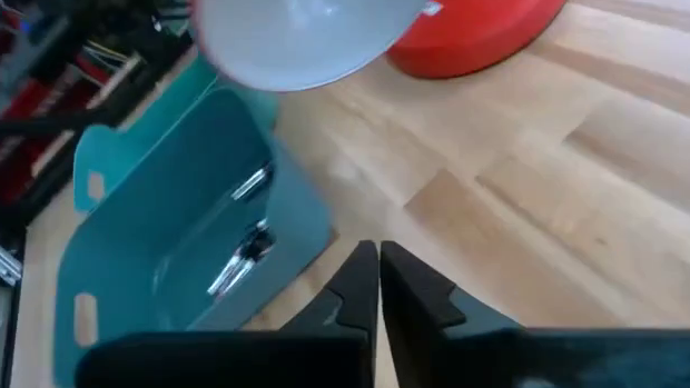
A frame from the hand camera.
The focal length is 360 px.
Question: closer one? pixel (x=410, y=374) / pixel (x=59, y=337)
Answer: Pixel (x=410, y=374).

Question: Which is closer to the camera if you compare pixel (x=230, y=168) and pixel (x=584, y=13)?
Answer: Pixel (x=584, y=13).

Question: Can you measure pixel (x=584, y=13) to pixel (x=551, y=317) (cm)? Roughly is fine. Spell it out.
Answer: Twenty centimetres.

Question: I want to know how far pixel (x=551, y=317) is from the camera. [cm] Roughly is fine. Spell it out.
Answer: Eighteen centimetres.

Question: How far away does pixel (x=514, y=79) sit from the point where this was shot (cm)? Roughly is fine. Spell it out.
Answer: Twenty-four centimetres.

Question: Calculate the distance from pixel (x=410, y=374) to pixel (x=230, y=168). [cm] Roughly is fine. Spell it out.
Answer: Twenty-eight centimetres.

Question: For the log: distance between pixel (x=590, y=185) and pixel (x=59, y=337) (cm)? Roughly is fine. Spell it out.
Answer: Thirty-four centimetres.

